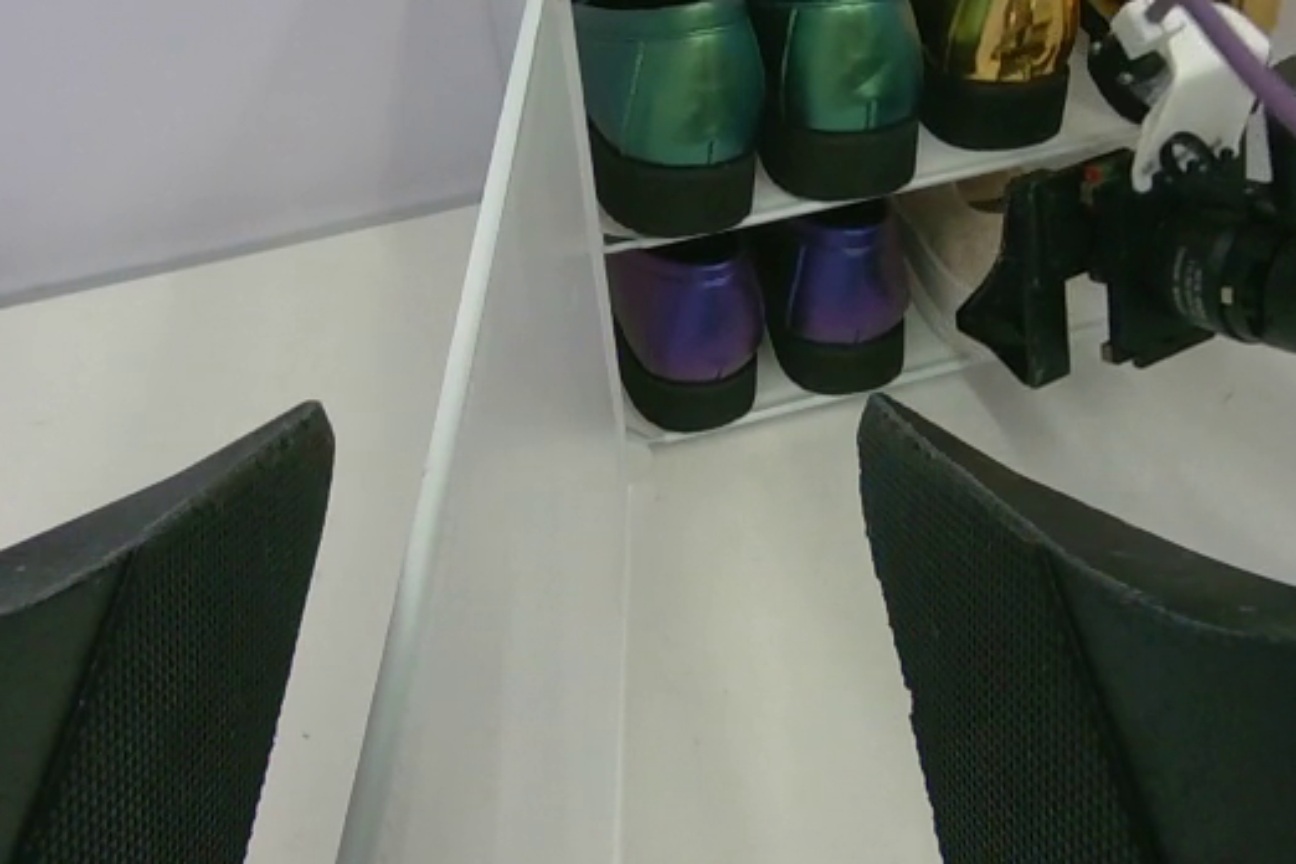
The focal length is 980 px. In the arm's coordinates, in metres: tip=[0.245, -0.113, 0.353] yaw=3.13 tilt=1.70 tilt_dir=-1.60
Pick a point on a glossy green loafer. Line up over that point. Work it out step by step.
Glossy green loafer: at (828, 8)
Spot straight below the gripper: below the image
Offset right in the image ≈ 0.098 m
Offset up in the image ≈ 0.302 m
Image right, in the arm's axes = (cos(yaw), sin(yaw)) = (cos(3.13), sin(3.13)) = (-1.000, 0.012)
Image up, in the arm's axes = (-sin(yaw), cos(yaw)) = (-0.012, -1.000)
Move = offset right * image right + offset up * image up = 0.098 * (-1.000, 0.012) + 0.302 * (-0.012, -1.000) = (-0.102, -0.301) m
Goal = tip + move = (0.245, -0.113) + (-0.102, -0.301) = (0.143, -0.414) m
Distance to move = sqrt((-0.102)^2 + (-0.301)^2) = 0.318 m
Lined up before the move (within 0.02 m)? 0.318 >= 0.02, so no
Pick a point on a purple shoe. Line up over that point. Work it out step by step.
Purple shoe: at (835, 279)
Spot straight below the gripper: below the image
Offset right in the image ≈ 0.110 m
Offset up in the image ≈ 0.289 m
Image right, in the arm's axes = (cos(yaw), sin(yaw)) = (cos(3.13), sin(3.13)) = (-1.000, 0.012)
Image up, in the arm's axes = (-sin(yaw), cos(yaw)) = (-0.012, -1.000)
Move = offset right * image right + offset up * image up = 0.110 * (-1.000, 0.012) + 0.289 * (-0.012, -1.000) = (-0.113, -0.288) m
Goal = tip + move = (0.245, -0.113) + (-0.113, -0.288) = (0.132, -0.401) m
Distance to move = sqrt((-0.113)^2 + (-0.288)^2) = 0.309 m
Lined up before the move (within 0.02 m)? 0.309 >= 0.02, so no
